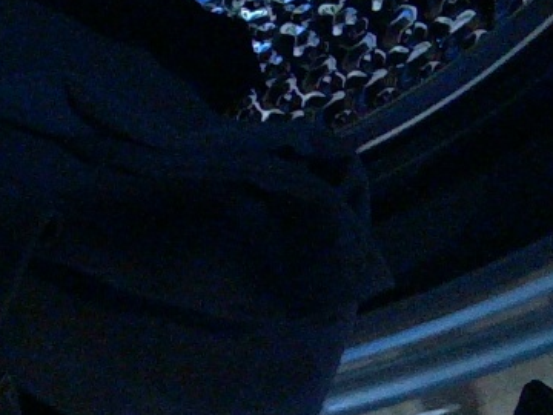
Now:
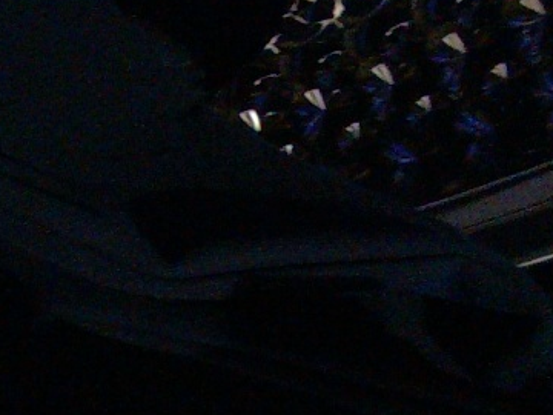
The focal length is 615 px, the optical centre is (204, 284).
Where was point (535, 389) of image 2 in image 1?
on the gripper
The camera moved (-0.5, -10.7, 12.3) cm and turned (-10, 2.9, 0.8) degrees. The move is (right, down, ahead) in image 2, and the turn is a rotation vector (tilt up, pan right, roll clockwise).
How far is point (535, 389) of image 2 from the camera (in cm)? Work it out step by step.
In image 1: it moves with the camera, so can't triangulate
Depth by eye ≈ 10.0 cm
